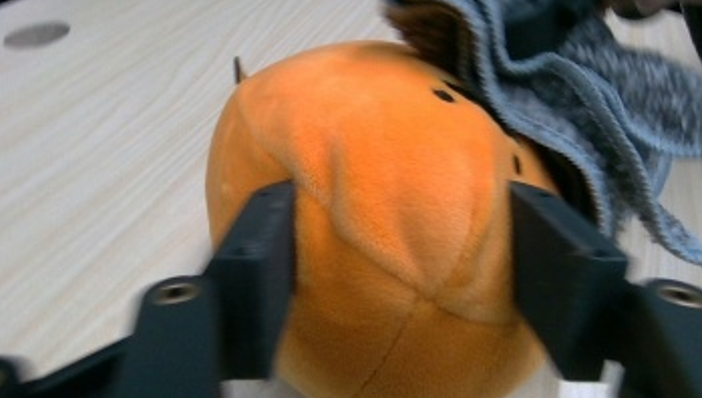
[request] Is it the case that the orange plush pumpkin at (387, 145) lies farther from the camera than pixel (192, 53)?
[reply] No
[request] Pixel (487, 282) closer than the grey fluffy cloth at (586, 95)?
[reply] Yes
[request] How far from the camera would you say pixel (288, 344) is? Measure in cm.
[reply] Approximately 9.5 centimeters
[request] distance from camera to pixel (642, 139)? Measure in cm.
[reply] Approximately 12.6 centimeters
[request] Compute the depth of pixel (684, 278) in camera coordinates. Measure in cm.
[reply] Approximately 19.0 centimeters
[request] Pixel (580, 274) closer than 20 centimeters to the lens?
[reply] Yes
